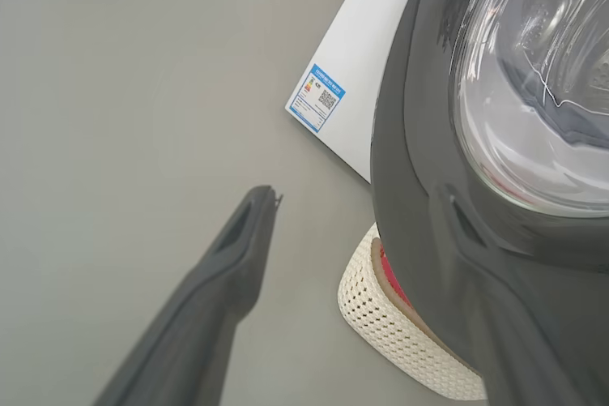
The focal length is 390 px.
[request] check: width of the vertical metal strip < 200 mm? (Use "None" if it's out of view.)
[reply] None
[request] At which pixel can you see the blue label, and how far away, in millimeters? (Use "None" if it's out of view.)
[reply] (317, 97), 613 mm
